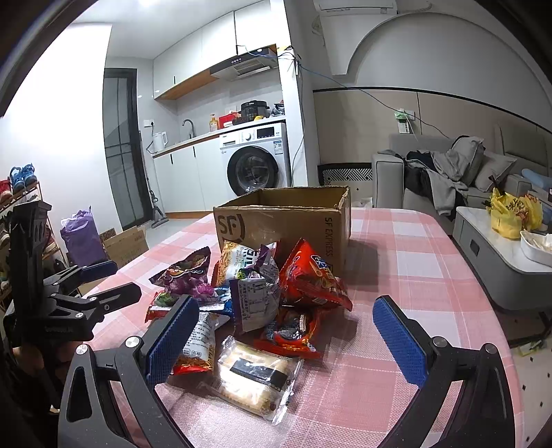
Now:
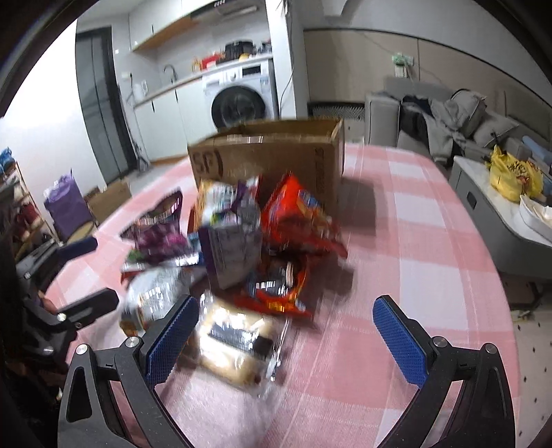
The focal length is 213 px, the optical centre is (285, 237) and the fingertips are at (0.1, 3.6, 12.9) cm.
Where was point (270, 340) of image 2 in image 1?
[285, 375]
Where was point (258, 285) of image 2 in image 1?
[276, 331]
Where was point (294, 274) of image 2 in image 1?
[307, 323]
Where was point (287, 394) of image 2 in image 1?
[299, 421]
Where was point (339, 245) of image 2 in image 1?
[346, 299]
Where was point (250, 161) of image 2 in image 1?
[270, 226]
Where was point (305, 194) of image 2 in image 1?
[316, 257]
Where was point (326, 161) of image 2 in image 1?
[334, 228]
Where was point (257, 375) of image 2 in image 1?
[272, 403]
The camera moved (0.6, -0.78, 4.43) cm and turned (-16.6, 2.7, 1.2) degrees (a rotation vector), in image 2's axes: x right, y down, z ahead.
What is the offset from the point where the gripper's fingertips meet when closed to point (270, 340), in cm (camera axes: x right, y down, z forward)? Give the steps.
In image 1: (285, 375)
Lens distortion: too large to triangulate
Depth ≈ 16.9 cm
Right of the camera ≈ -1.3 cm
Down from the camera ≈ 9.0 cm
Offset = (right, down, depth) - fingertips = (-1.3, 9.0, 16.9) - (0.1, 3.6, 12.9) = (-1.4, 5.4, 4.0) cm
If I closed now, would that point be between the fingertips? no
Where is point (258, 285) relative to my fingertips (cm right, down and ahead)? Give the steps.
In image 1: (276, 331)
Lens distortion: too large to triangulate
Depth ≈ 19.8 cm
Right of the camera = (x - centre x) * depth / focal length = (258 - 285) * 19.8 / 213 = -2.5 cm
Down from the camera = (y - centre y) * depth / focal length = (285 - 237) * 19.8 / 213 = 4.5 cm
Offset = (right, down, depth) - fingertips = (-2.5, 4.5, 19.8) - (0.1, 3.6, 12.9) = (-2.6, 0.9, 6.9) cm
If I closed now, would that point be between the fingertips? no
